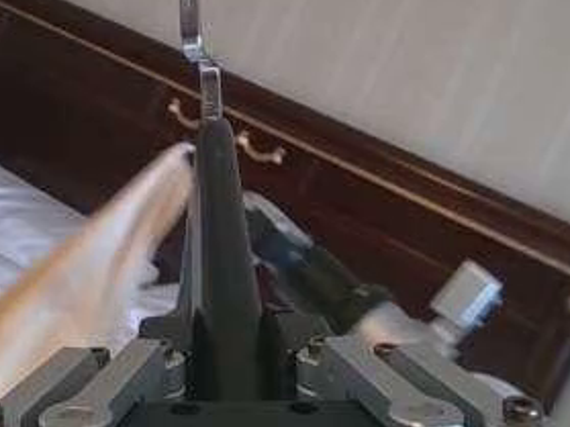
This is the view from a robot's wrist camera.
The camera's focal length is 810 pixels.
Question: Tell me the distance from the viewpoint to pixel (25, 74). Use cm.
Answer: 231.0 centimeters

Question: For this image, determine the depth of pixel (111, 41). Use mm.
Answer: 2199 millimeters

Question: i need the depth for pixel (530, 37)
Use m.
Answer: 1.910 meters

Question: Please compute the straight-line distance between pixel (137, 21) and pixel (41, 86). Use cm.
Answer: 34.6 centimeters

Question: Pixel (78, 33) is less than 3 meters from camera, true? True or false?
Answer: true

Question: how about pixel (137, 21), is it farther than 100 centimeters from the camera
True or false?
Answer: true

